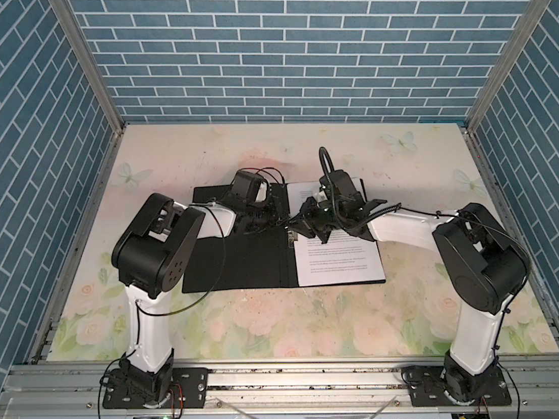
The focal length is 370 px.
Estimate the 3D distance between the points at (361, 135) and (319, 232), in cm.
48.1
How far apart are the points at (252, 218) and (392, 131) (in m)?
0.62
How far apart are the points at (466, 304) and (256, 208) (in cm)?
48.2
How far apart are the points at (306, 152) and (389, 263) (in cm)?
41.6
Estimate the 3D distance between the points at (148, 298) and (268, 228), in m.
0.41
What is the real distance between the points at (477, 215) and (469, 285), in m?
0.10
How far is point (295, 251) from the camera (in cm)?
94.7
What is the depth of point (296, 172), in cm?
111.1
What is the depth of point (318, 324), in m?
0.84
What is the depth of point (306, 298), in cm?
87.4
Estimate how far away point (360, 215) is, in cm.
71.3
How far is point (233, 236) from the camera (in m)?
0.78
